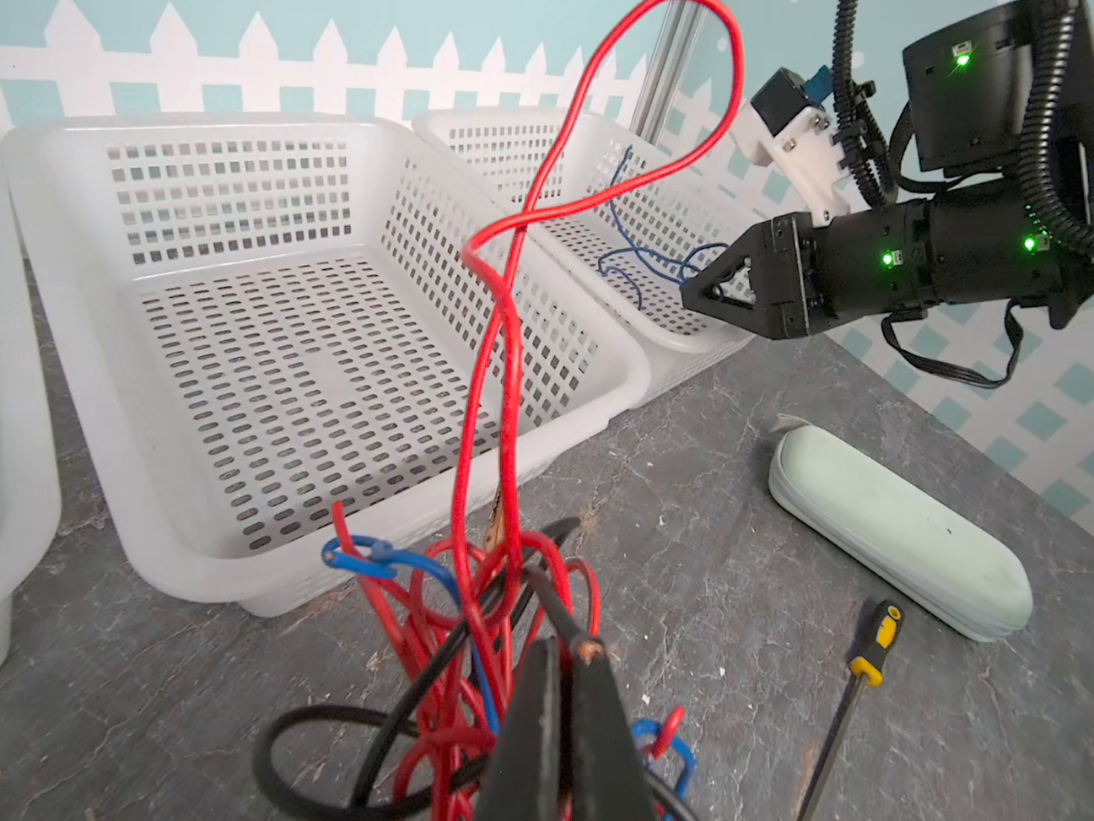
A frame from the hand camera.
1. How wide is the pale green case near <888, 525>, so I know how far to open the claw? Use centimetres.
7 cm
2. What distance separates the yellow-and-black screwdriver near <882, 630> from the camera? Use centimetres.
36 cm
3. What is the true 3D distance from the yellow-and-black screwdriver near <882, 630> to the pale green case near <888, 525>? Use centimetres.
7 cm
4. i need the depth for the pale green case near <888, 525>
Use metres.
0.39 m
